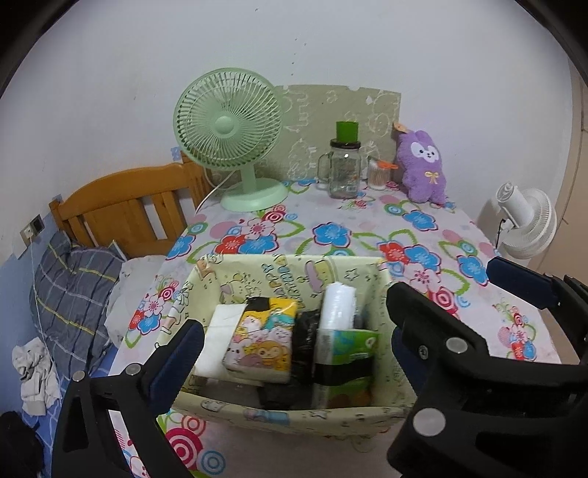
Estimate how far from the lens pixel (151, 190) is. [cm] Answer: 61.0
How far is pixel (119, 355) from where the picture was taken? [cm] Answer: 22.5
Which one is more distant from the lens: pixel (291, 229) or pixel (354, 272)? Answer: pixel (291, 229)
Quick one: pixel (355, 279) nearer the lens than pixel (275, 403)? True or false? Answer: False
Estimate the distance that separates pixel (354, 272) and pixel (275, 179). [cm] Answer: 50.8
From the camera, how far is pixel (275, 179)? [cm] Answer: 64.9
